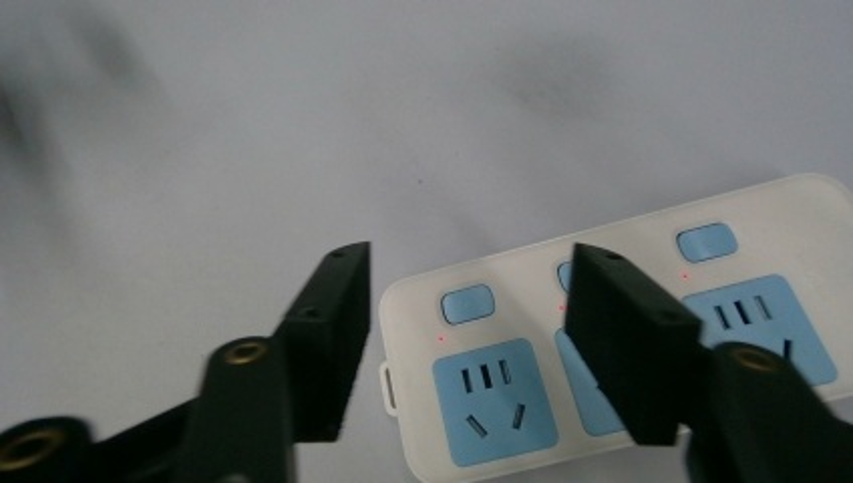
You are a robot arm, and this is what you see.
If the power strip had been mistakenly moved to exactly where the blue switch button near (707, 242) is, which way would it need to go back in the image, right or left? Left
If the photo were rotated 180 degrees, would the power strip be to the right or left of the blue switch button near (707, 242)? Right
